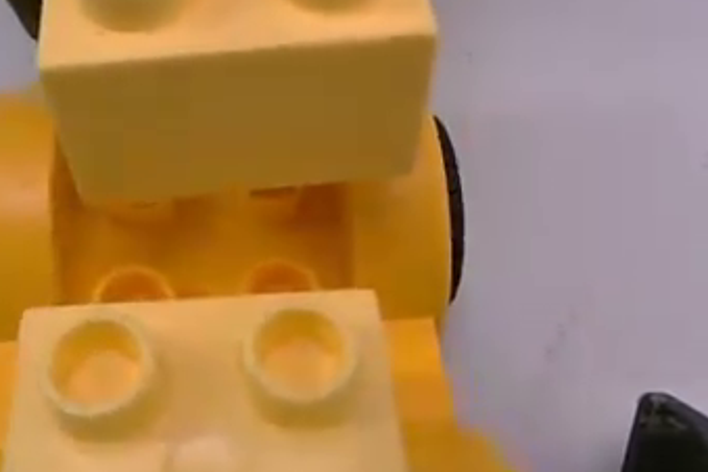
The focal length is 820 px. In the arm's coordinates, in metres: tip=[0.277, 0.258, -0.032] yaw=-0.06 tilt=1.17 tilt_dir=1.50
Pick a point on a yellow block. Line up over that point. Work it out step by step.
Yellow block: at (230, 109)
Going straight down, the gripper lands at: (265, 445)
Gap right in the image ≈ -0.004 m
Gap up in the image ≈ 0.012 m
Image right, in the arm's axes = (cos(yaw), sin(yaw)) = (cos(-0.06), sin(-0.06)) = (0.998, -0.060)
Image up, in the arm's axes = (-sin(yaw), cos(yaw)) = (0.060, 0.998)
Move = gap right × image right + gap up × image up = -0.004 × (0.998, -0.060) + 0.012 × (0.060, 0.998) = (-0.003, 0.012) m
New position = tip + move = (0.277, 0.258) + (-0.003, 0.012) = (0.274, 0.270) m
Distance to move = √((-0.003)² + 0.012²) = 0.012 m
Lined up before moving (within 0.02 m)? 0.012 < 0.02, so yes
